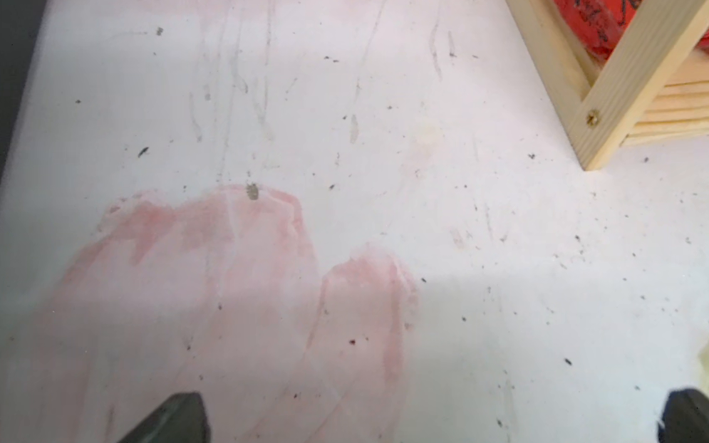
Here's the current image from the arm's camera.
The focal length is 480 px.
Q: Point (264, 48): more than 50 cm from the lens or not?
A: No
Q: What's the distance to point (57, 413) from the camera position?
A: 14.9 cm
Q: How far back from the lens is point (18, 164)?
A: 18.1 cm
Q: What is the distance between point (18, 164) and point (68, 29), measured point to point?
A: 6.1 cm
